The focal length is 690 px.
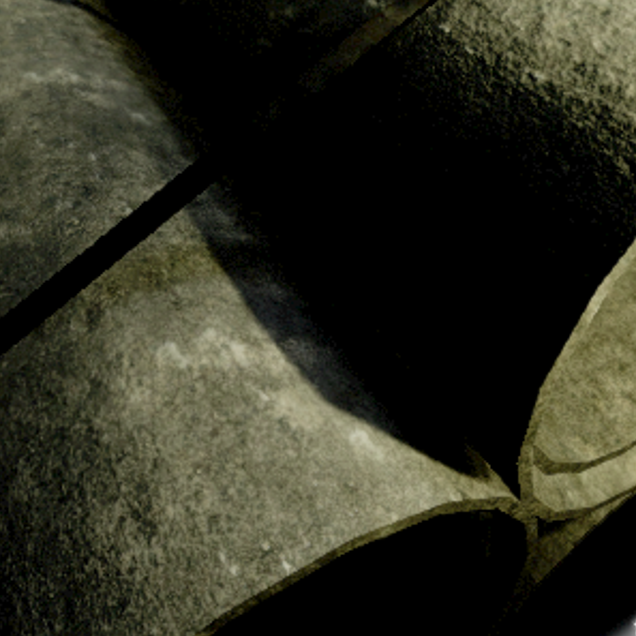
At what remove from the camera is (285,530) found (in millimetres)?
1811

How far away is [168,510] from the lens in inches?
73.1

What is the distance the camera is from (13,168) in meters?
2.93

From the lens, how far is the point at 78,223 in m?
2.64

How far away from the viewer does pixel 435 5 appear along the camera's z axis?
86.0 inches

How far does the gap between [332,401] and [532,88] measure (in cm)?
110

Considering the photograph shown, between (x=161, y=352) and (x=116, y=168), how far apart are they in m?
1.08

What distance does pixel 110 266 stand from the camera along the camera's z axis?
7.48ft

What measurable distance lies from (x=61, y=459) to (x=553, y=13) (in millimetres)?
1901

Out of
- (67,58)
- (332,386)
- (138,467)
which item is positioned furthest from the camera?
(67,58)

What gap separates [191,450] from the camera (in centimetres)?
197

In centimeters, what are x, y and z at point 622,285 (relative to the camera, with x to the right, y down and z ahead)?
(158, -17, 344)

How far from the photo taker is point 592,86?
5.73ft

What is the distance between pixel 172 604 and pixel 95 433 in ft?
1.77

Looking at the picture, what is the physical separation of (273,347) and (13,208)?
49.5 inches

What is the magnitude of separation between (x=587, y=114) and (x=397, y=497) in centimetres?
115

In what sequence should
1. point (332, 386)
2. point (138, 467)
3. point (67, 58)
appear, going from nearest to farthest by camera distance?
point (138, 467), point (332, 386), point (67, 58)

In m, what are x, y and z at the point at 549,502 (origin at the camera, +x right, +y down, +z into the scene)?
(0.82, 0.63, 2.49)

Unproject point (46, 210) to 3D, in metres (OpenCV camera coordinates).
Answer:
(-1.02, -0.43, 2.70)

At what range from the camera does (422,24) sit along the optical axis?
2.18 metres

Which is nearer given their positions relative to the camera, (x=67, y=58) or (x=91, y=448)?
(x=91, y=448)
